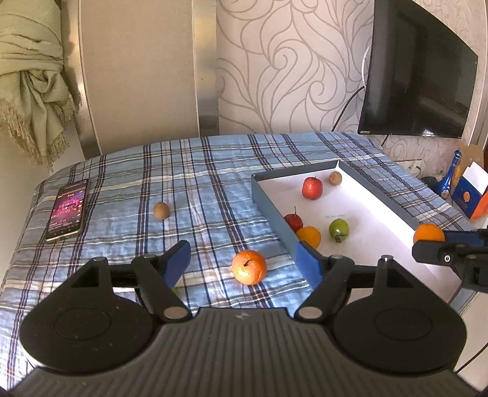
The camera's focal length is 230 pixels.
If you stood behind the lens, would the phone be on your right compared to the dark TV?
No.

If the two objects switched spots, which would shift left in the camera's view, the phone or the dark TV?
The dark TV.

